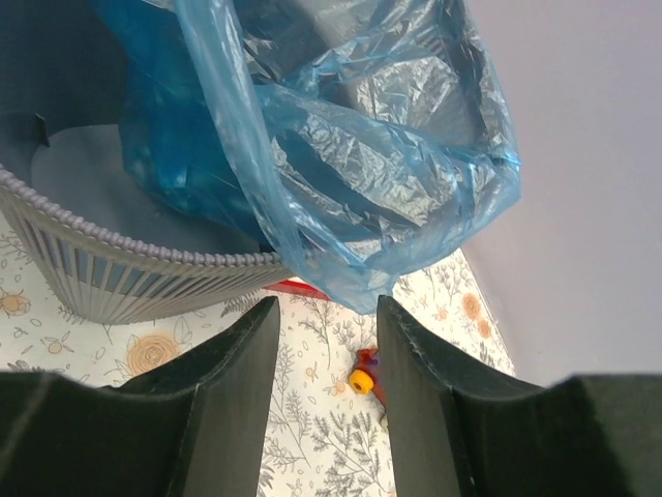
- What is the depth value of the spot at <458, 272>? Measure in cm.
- From where the picture was taken, the spot at <458, 272> is about 62.7 cm away.
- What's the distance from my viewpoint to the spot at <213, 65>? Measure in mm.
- The depth of the spot at <213, 65> is 108 mm.
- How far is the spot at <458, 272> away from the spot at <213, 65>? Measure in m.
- The direct distance between the spot at <458, 272> and the spot at <213, 65> works out to 0.573 m.
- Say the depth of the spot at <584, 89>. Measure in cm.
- The spot at <584, 89> is at a depth of 48.2 cm.
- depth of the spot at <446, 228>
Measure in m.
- The z-distance from the camera to the spot at <446, 228> is 0.165 m.
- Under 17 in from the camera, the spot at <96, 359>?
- yes
